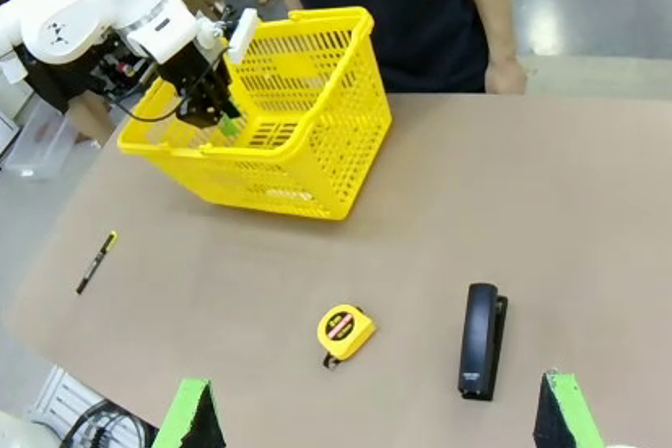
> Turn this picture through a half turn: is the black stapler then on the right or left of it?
left
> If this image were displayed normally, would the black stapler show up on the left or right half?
right
